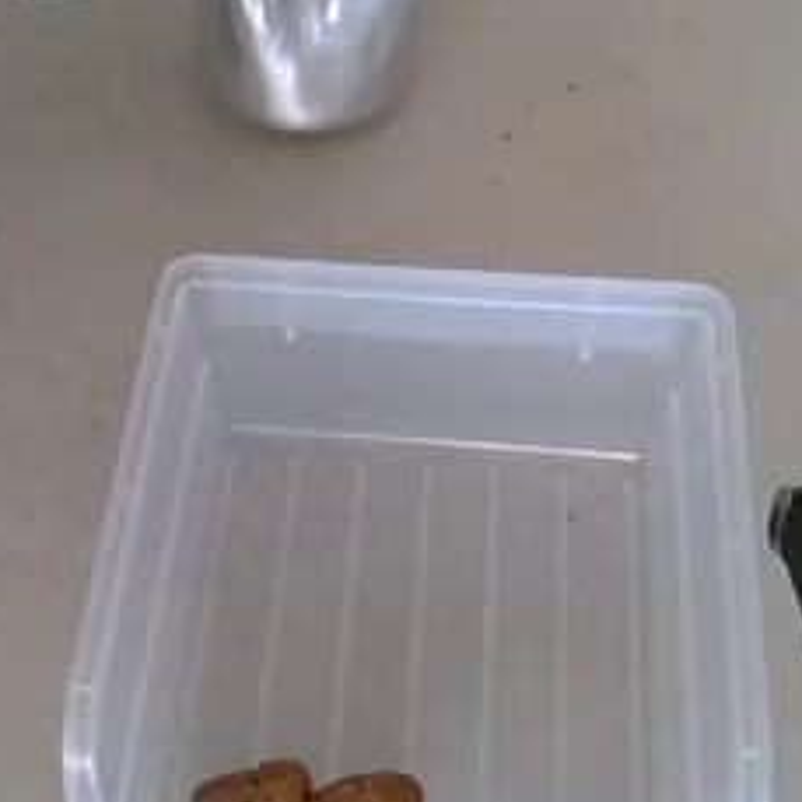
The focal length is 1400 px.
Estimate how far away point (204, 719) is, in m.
0.260
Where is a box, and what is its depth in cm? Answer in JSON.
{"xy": [436, 285], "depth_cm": 25.7}
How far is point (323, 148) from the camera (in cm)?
33.5
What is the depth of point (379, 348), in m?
0.268
